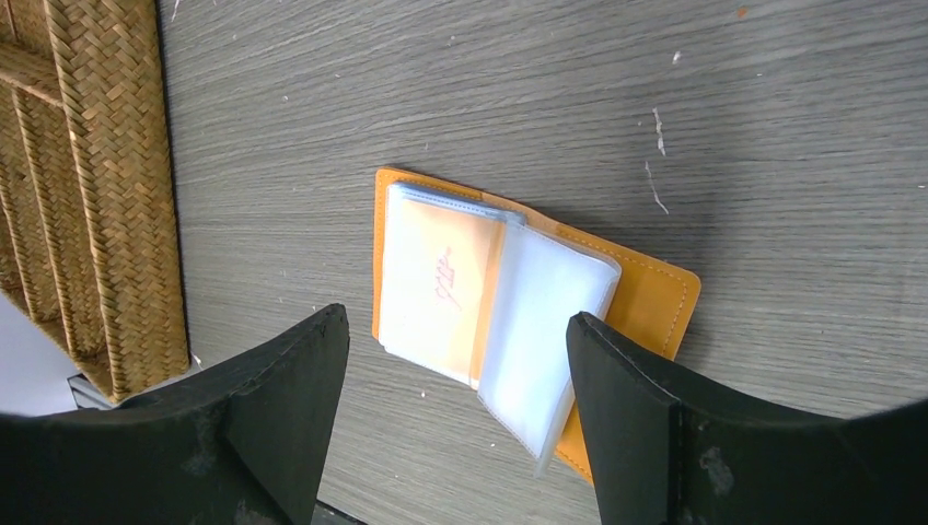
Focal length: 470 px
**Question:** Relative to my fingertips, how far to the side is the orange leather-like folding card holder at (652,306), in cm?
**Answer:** 7.2 centimetres right

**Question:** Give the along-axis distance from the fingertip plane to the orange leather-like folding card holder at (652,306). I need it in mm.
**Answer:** ~17 millimetres

